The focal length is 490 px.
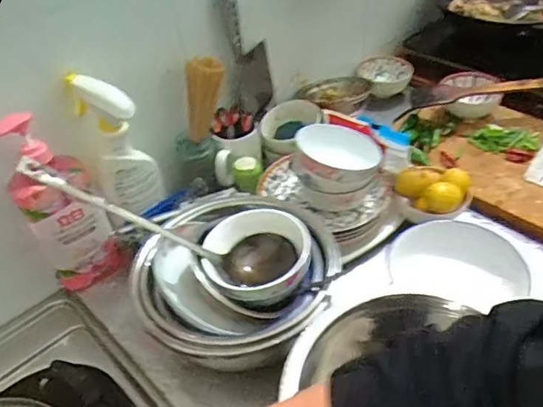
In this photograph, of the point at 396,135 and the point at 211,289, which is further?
the point at 396,135

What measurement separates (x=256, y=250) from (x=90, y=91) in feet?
0.946

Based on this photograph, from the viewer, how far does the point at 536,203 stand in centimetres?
76.1

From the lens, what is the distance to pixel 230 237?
26.20 inches

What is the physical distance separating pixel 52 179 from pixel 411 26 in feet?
2.692

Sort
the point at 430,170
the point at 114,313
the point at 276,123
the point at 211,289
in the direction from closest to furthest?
1. the point at 211,289
2. the point at 114,313
3. the point at 430,170
4. the point at 276,123

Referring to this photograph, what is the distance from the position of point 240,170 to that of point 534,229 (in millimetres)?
468

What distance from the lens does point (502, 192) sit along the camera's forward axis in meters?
0.793

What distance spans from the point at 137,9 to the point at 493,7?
795 millimetres

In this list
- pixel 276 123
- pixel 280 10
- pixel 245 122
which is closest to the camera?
pixel 245 122

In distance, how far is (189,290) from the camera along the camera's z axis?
1.971 feet

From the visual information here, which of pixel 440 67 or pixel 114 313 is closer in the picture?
pixel 114 313

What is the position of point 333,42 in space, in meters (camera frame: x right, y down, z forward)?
(0.138, -0.354, 1.082)

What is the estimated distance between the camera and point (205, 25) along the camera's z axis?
75.9cm

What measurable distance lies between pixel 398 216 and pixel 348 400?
45.9 cm

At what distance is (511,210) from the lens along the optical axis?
76.1cm

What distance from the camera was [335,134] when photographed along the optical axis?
0.773 m

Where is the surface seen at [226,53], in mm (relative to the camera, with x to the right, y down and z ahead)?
(-71, -239, 793)

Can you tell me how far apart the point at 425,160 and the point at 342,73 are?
0.398 meters

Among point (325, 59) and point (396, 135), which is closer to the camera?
point (396, 135)

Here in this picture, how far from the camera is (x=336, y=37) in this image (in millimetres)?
1054

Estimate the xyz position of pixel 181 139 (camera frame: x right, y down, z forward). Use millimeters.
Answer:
(-143, -103, 793)

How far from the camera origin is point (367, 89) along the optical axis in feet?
3.309
